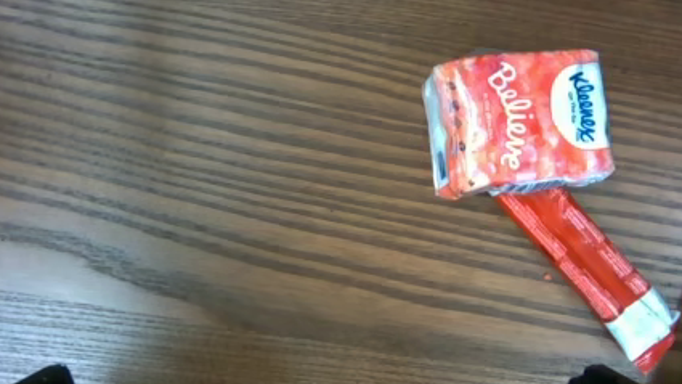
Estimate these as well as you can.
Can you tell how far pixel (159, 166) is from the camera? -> 25.0 cm
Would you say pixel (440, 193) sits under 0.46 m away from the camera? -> Yes
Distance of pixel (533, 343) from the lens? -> 25.7 cm
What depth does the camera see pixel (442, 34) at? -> 24.5 cm
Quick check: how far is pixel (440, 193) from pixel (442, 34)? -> 7.4 cm
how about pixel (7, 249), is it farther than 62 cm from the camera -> No
